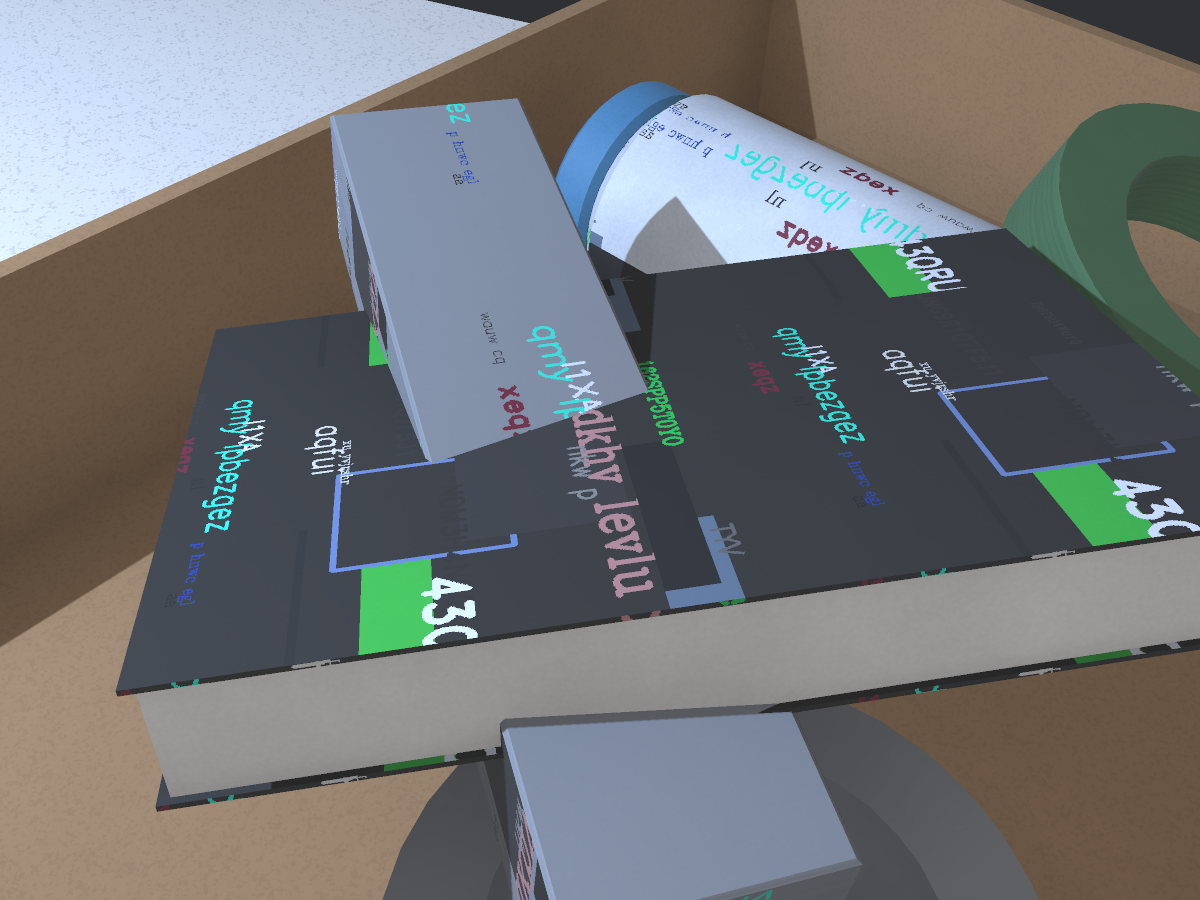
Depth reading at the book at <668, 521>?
209 millimeters
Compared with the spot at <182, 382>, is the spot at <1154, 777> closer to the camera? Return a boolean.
true
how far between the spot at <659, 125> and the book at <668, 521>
178 millimeters
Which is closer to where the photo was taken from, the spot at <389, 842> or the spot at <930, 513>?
the spot at <930, 513>
